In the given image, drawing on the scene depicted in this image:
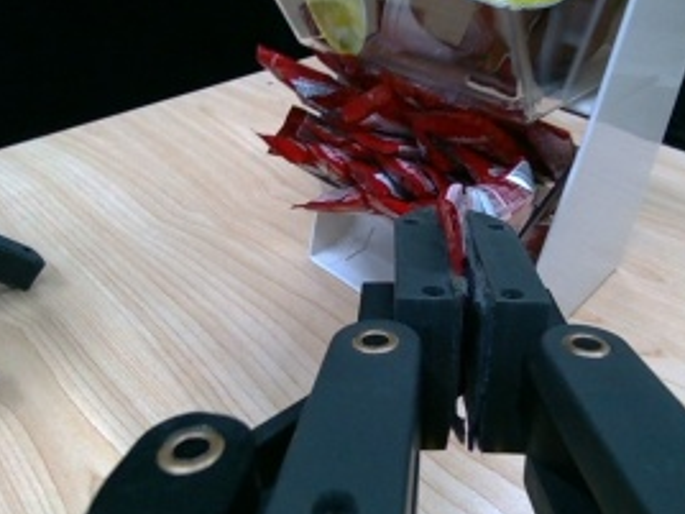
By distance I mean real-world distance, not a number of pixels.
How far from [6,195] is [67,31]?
20.67 inches

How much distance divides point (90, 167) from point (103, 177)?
0.022m

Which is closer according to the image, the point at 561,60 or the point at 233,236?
the point at 561,60

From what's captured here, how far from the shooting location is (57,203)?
385mm

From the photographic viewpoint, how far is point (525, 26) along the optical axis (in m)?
0.154

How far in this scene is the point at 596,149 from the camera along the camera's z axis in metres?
0.206

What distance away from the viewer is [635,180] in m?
0.261

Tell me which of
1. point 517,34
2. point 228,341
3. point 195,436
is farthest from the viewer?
point 228,341

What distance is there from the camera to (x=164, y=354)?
279mm

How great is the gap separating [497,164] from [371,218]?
129 mm

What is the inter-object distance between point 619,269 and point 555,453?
27.9cm

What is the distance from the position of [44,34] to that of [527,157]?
0.800 metres

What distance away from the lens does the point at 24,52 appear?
795mm

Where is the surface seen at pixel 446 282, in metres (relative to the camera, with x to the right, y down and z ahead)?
(0.016, 0.004, 0.084)

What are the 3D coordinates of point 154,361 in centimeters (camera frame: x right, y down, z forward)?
(-8.8, 4.9, 27.6)

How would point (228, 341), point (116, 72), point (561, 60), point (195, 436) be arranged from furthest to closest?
1. point (116, 72)
2. point (228, 341)
3. point (561, 60)
4. point (195, 436)

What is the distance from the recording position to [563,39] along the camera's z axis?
0.169 m

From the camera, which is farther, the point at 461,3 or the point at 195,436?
the point at 461,3

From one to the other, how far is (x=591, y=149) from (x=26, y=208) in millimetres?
347

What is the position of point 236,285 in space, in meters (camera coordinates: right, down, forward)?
(-0.057, 0.015, 0.316)

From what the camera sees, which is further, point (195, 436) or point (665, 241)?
point (665, 241)

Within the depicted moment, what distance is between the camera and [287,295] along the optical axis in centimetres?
30.8

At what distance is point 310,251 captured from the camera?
0.329 meters
